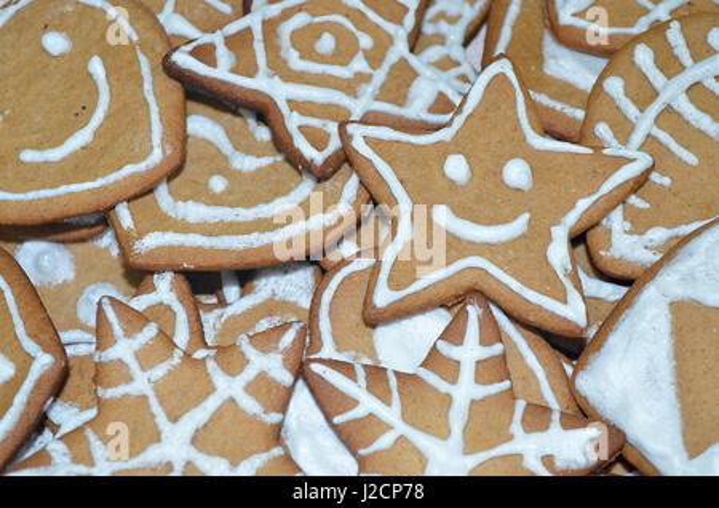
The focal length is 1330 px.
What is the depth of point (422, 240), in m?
0.300
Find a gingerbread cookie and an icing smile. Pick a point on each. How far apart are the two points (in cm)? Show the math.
Gingerbread cookie: pixel (454, 411), depth: about 28.6 cm
Icing smile: pixel (85, 130), depth: about 31.2 cm
Gap in the image plane: about 10.6 cm
Depth gap = 31.2 - 28.6 = 2.6 cm
Distance = sqrt(gap in the image plane^2 + depth gap^2) = sqrt(10.6^2 + 2.6^2) = 10.9 cm
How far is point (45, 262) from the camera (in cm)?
32.7
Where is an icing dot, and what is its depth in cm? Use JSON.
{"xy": [45, 262], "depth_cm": 32.7}
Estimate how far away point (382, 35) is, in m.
0.321
